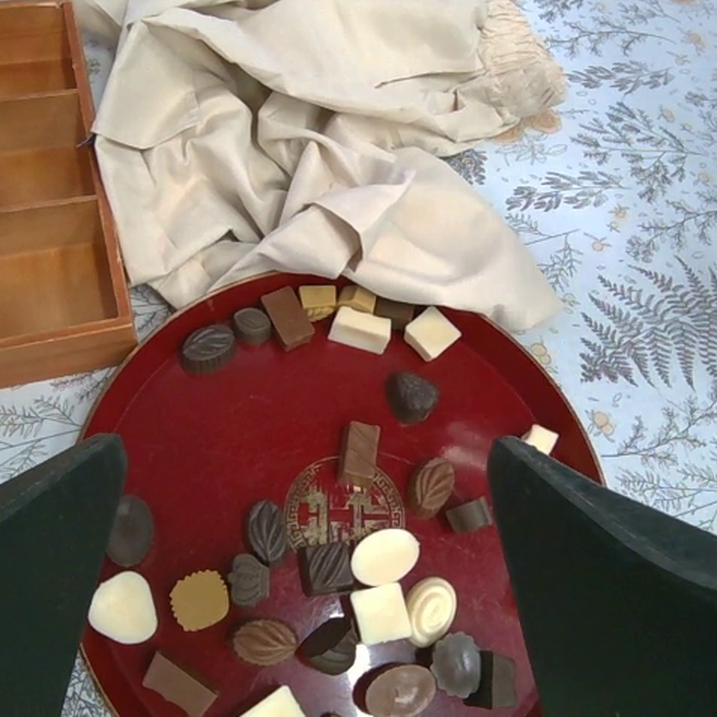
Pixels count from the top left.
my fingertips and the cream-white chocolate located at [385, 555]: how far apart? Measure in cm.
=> 21.6
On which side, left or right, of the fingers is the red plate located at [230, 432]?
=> left
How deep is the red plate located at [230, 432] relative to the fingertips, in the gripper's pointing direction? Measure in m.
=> 0.129
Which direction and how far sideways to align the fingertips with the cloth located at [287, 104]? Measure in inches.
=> left 0.7
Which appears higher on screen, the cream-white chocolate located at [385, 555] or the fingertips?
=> the fingertips
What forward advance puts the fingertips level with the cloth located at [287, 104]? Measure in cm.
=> 32.6
